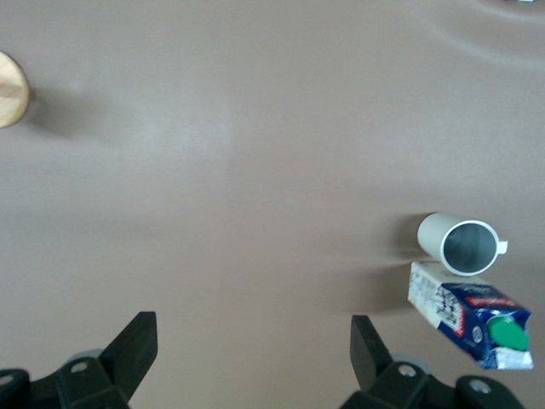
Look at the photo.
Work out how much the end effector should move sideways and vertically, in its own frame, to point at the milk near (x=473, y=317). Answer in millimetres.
To line the gripper up with the milk near (x=473, y=317) in its own frame, it should move 253 mm to the right and 93 mm down.

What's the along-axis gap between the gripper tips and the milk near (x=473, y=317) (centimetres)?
Counting only the direction the gripper points, the milk near (x=473, y=317) is ahead of the jaw tips by 23 cm.

